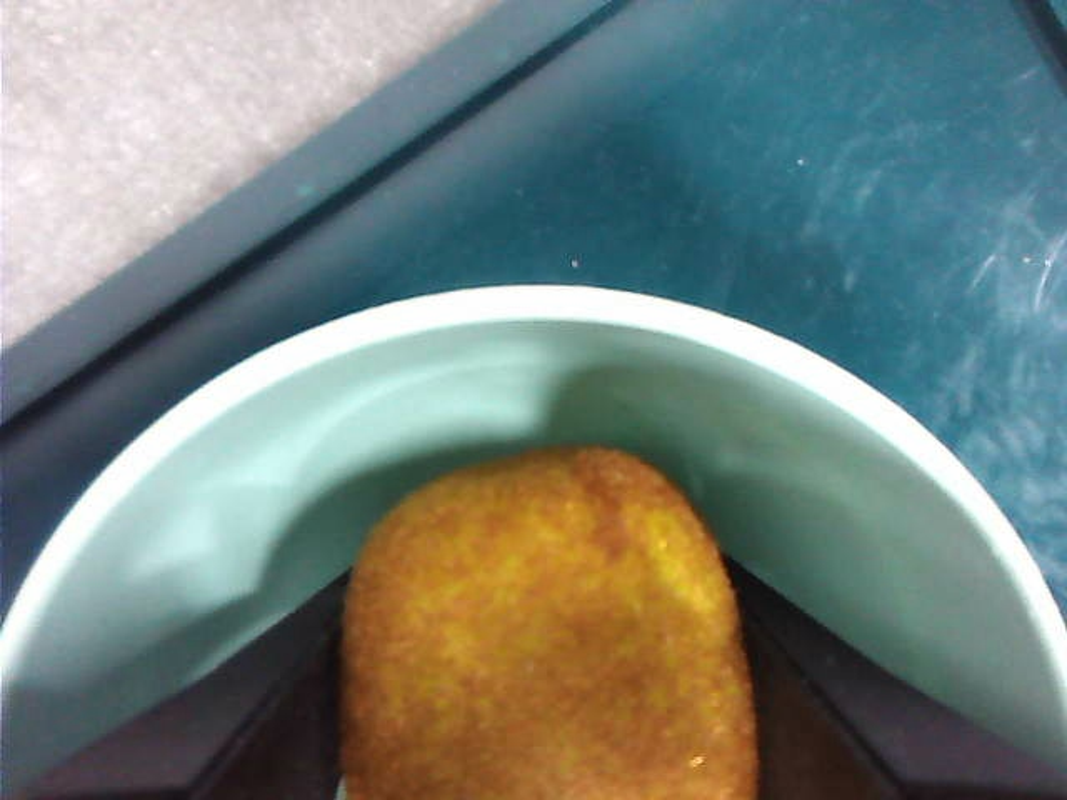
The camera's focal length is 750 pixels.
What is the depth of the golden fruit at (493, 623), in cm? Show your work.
Physical size ≈ 5.2 cm
Opposite edges: (344, 623), (739, 623)
Size in the image = 739 − 344 = 395 px
Depth = focal length × physical size / size in the image = 750 × 5.2 / 395 = 9.9 cm
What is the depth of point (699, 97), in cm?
13.5
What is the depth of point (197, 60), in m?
0.137
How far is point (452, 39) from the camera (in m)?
0.132
